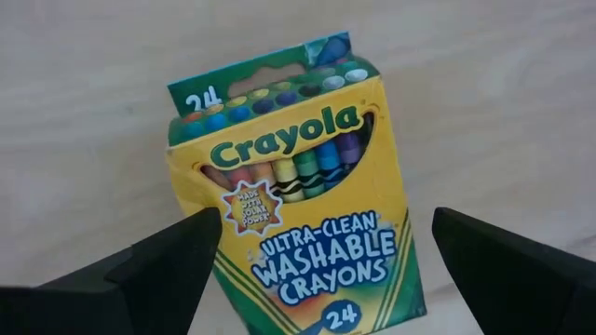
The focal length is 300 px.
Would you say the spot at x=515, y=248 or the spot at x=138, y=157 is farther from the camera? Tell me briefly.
The spot at x=138, y=157, by depth.
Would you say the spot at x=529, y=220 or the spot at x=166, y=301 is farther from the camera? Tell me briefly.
The spot at x=529, y=220, by depth.
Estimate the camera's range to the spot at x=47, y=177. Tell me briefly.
Roughly 110 mm.
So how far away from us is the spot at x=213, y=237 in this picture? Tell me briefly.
It's about 101 mm away.
